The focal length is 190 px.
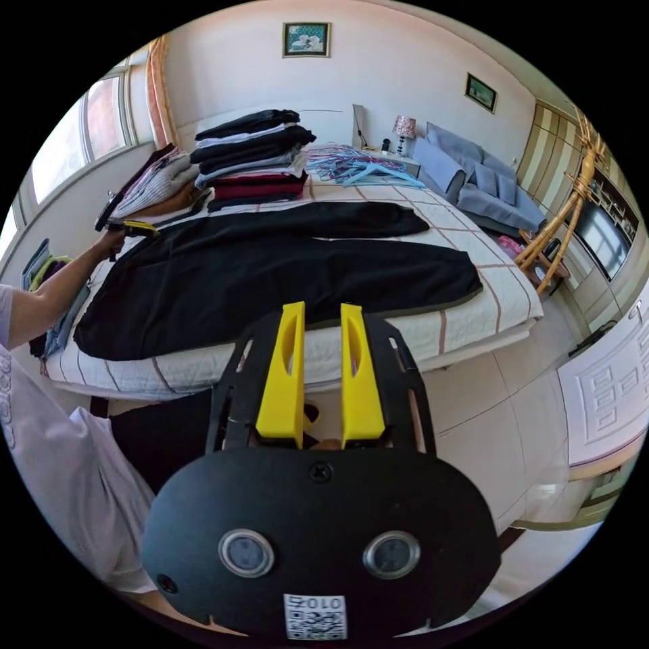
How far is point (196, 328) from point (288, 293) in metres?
0.172

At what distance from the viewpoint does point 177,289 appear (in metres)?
0.303

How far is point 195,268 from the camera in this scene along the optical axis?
332mm

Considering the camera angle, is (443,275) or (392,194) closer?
(443,275)

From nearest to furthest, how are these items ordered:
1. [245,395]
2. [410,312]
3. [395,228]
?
1. [245,395]
2. [410,312]
3. [395,228]

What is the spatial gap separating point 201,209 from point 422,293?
0.797 m

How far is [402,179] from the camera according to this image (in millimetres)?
725

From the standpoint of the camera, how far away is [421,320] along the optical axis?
12.32 inches

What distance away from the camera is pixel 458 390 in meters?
0.810

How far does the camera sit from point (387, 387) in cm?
7.3

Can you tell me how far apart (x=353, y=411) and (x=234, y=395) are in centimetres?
4.7

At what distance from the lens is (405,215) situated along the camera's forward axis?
47.5cm

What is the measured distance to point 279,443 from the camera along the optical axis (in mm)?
61

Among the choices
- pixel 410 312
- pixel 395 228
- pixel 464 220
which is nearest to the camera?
pixel 410 312

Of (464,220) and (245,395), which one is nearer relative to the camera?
(245,395)

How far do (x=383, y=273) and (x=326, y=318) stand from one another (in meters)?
0.142

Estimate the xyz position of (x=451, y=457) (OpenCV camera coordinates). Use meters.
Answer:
(0.584, 0.576, 0.642)

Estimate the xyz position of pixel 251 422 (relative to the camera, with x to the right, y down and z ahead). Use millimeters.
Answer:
(-27, 33, 62)

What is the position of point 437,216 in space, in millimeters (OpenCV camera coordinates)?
(394, -408, 527)

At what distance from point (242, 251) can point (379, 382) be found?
39.7 cm

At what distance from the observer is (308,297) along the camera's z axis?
0.311 metres

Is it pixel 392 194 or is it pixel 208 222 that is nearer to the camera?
pixel 208 222

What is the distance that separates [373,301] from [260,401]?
279 millimetres
